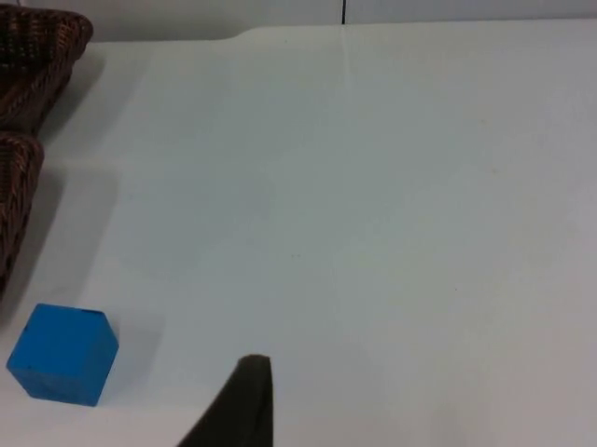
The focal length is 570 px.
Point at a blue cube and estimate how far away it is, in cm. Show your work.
Position in the image: (64, 354)
Opposite edges: (55, 400), (69, 307)
Size in pixels = √((69 − 55)² + (400 − 307)²) = 94 px
Actual size ≈ 6.6 cm
Distance = focal length × actual size / size in pixels = 570 × 6.6 / 94 = 40.0 cm
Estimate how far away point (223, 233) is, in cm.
50.6
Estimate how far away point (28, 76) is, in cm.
63.4
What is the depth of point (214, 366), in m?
0.423
